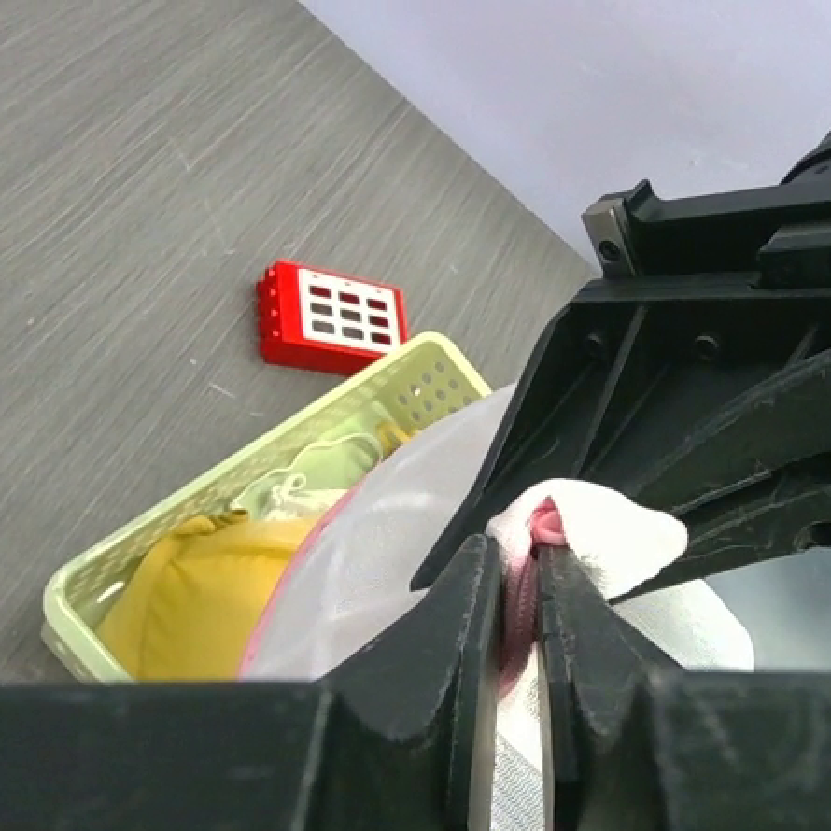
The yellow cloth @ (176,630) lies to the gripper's left.
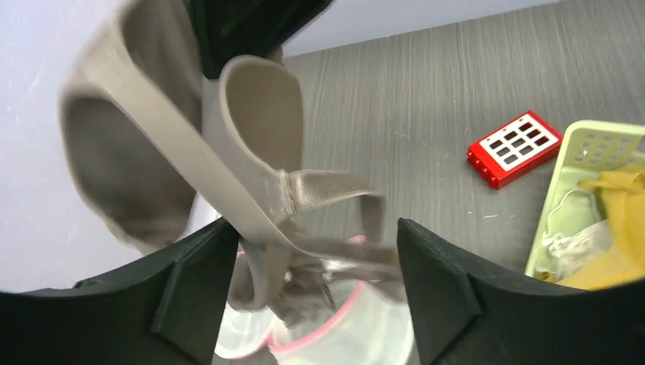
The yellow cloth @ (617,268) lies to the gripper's right.
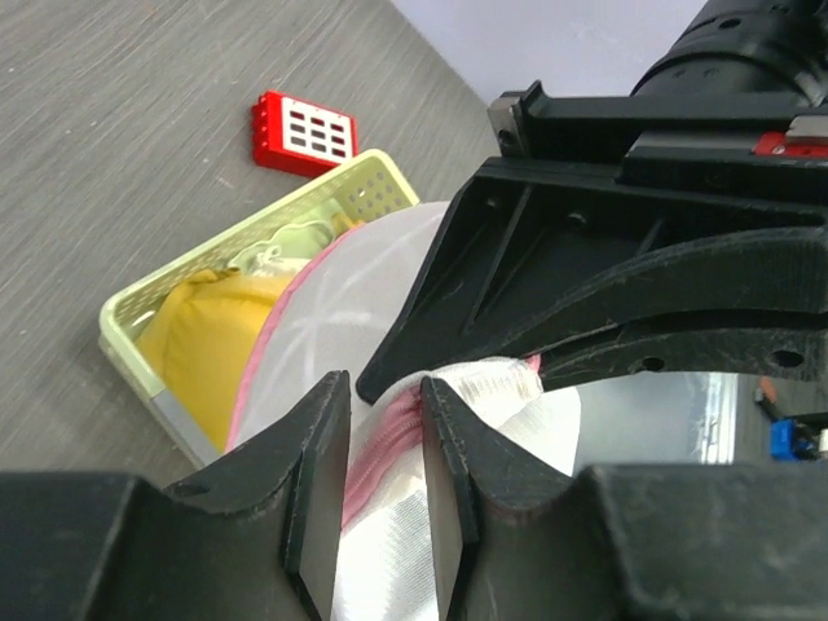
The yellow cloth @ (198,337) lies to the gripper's left.
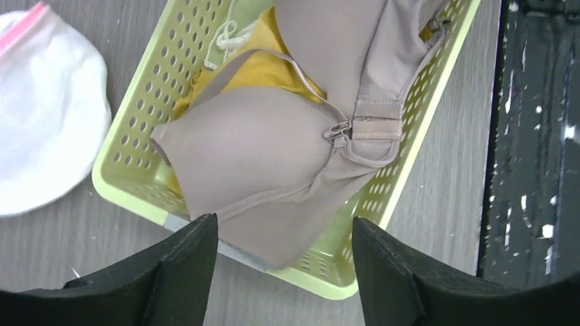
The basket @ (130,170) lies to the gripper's left.
